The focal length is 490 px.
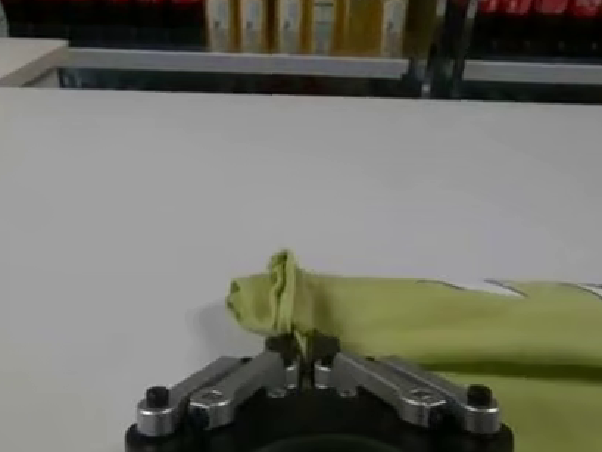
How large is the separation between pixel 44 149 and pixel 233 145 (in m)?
0.163

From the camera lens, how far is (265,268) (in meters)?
0.285

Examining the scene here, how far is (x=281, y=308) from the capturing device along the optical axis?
25.7cm

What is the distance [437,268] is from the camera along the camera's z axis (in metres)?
0.298

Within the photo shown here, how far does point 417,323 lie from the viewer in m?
0.252

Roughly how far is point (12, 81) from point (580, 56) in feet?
3.625

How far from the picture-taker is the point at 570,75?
1068 millimetres

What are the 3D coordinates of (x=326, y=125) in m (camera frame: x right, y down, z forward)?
(0.024, -0.099, 0.486)

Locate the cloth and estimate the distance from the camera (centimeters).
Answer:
(280, 290), 25.8 centimeters

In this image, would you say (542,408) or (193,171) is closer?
(542,408)

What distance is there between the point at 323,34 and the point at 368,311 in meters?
0.877

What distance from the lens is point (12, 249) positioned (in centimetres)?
28.4

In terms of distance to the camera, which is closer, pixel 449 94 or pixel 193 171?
pixel 193 171

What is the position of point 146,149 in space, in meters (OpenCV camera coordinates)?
(-0.135, -0.067, 0.416)

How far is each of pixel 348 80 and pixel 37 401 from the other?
1.111m

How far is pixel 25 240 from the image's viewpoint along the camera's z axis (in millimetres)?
293

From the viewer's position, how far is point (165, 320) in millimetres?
244

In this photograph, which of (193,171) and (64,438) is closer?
(64,438)
